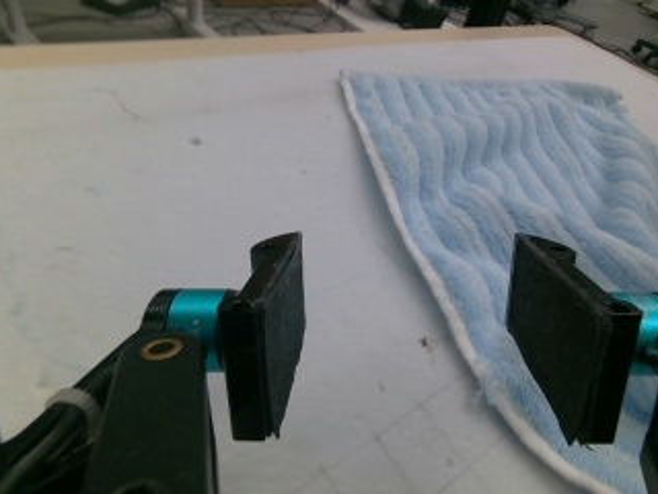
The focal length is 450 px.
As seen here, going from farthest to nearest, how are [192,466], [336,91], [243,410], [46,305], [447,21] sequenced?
[447,21] → [336,91] → [46,305] → [243,410] → [192,466]

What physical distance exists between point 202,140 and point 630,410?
230mm

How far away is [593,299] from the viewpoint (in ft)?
0.231

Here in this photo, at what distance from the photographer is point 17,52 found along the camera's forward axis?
272mm

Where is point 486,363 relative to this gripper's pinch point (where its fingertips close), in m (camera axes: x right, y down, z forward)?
(0.041, 0.037, 0.053)

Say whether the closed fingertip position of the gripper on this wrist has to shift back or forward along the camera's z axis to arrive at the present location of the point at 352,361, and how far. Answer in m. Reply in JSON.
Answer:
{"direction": "forward", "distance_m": 0.048}

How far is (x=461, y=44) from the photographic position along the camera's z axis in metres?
0.436

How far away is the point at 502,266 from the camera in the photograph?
208 mm

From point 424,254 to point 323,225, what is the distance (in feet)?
0.160

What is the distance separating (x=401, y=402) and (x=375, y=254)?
0.232 feet

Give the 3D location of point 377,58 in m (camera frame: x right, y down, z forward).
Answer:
(0.040, -0.155, 0.366)

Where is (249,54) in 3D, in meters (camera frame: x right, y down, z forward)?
(-0.056, -0.139, 0.327)

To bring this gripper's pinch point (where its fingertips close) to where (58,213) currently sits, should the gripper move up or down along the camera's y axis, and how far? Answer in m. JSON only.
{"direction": "up", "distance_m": 0.021}

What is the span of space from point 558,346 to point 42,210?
0.193m

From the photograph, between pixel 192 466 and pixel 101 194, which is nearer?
pixel 192 466

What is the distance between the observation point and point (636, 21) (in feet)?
11.109

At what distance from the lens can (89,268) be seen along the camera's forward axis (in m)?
0.171

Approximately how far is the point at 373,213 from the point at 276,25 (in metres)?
2.097

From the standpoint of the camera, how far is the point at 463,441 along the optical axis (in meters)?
0.144

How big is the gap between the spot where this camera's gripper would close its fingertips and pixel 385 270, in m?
0.083

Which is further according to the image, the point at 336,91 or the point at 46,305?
the point at 336,91

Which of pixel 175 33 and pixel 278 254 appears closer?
pixel 278 254

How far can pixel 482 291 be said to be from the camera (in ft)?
0.634

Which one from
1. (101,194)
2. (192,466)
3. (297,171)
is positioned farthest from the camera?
(297,171)

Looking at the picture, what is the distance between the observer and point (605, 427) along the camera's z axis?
7.0cm

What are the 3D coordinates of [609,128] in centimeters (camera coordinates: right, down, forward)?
(22.0, -9.3, 33.2)

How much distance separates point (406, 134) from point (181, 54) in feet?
0.530
